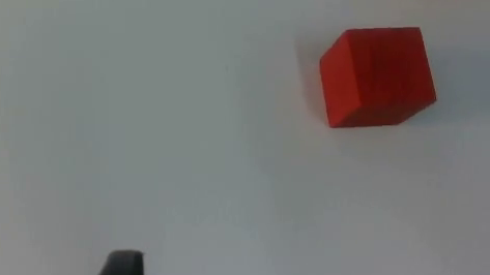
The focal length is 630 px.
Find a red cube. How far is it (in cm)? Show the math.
Position in the image: (376, 73)
Opposite edges: (322, 80), (430, 72)
Size in the image = √((430 − 322)² + (80 − 72)²) = 108 px
True size ≈ 6.6 cm
Depth = focal length × true size ÷ size in the image = 630 × 6.6 ÷ 108 = 38.5 cm
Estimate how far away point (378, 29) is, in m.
0.392
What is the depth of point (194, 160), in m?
0.401
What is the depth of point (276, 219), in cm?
39.4
